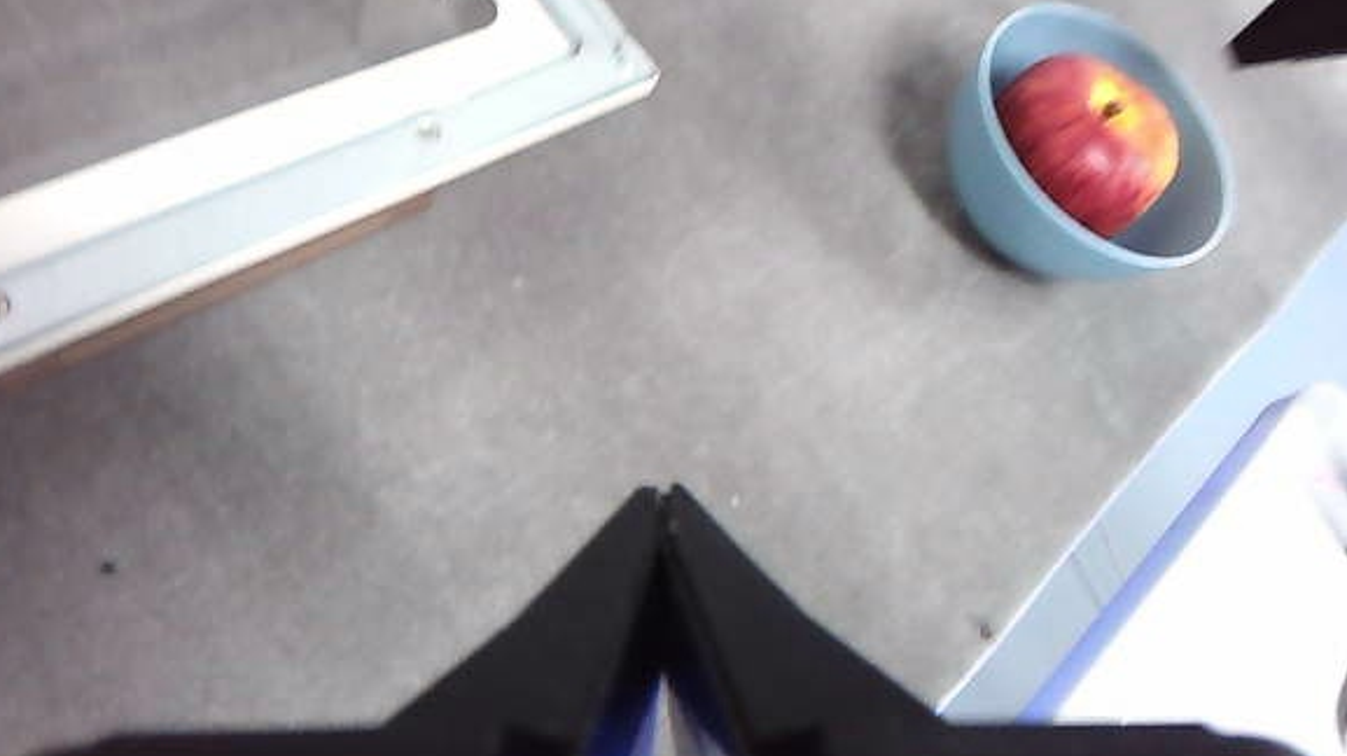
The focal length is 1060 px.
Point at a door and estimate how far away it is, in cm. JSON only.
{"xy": [201, 94], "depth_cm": 34.6}
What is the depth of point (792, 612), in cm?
9.7
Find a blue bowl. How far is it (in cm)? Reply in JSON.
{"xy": [993, 178], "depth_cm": 41.3}
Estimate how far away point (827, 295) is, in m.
0.406
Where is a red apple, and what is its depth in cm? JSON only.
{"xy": [1086, 136], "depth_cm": 41.5}
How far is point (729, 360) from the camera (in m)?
0.377
